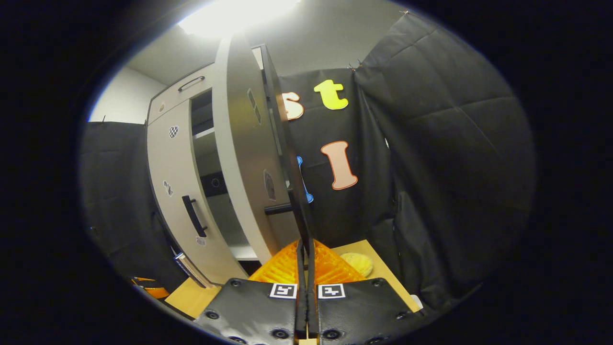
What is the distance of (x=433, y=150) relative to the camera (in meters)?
0.500

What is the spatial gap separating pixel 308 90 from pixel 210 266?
1.182 metres

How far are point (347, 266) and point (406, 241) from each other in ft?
3.227

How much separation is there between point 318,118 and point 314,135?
12.8 cm

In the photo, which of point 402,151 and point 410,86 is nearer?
point 410,86

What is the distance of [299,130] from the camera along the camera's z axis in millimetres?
842

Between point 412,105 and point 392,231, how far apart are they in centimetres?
86.2

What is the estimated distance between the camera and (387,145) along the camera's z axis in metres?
0.856

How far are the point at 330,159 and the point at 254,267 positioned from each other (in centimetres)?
72.5

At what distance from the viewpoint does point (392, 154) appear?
0.839 m

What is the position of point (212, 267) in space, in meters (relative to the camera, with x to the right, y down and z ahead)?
(-0.384, 0.418, 0.430)

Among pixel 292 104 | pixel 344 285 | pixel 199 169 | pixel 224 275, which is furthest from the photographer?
pixel 292 104

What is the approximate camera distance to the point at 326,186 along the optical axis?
0.869 metres

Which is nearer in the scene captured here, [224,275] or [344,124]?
[224,275]

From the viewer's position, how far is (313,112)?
0.853m

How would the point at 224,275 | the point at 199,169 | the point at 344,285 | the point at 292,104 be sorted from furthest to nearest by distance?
the point at 292,104, the point at 199,169, the point at 224,275, the point at 344,285

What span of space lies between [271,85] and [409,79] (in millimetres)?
619

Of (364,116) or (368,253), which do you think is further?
(364,116)

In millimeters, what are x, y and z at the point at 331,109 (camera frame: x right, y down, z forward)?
(149, -471, 865)

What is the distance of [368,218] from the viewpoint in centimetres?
91.5

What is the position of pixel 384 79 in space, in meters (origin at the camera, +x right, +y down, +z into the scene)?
(0.423, -0.603, 0.616)

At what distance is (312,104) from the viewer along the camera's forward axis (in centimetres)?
85.3

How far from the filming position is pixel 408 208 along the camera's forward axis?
799mm
